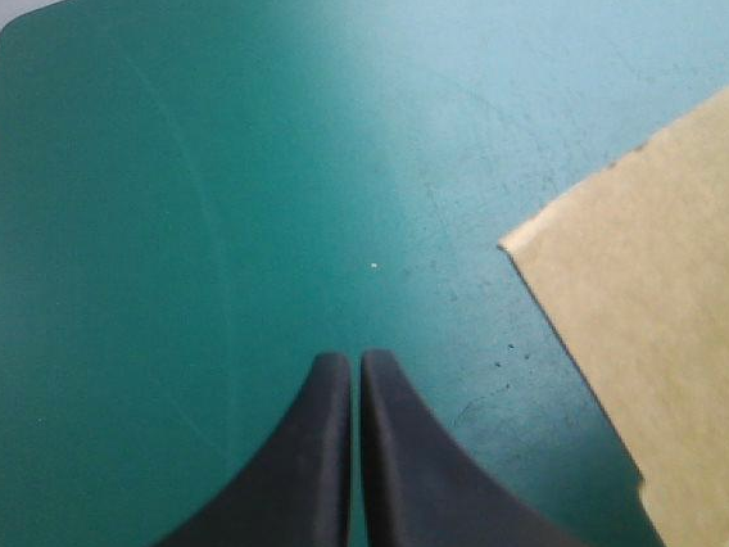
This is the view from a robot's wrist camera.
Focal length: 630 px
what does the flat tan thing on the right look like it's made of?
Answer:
It looks like cardboard or thick brown paper.
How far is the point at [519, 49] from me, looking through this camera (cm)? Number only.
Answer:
45.8
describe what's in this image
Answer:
A dark two-fingered gripper points over a smooth teal-green surface, with a flat tan sheet-like piece partly in view on the right.
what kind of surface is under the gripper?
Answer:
a smooth teal-green surface
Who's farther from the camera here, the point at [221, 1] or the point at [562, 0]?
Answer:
point at [221, 1]
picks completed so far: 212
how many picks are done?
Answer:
212 picks
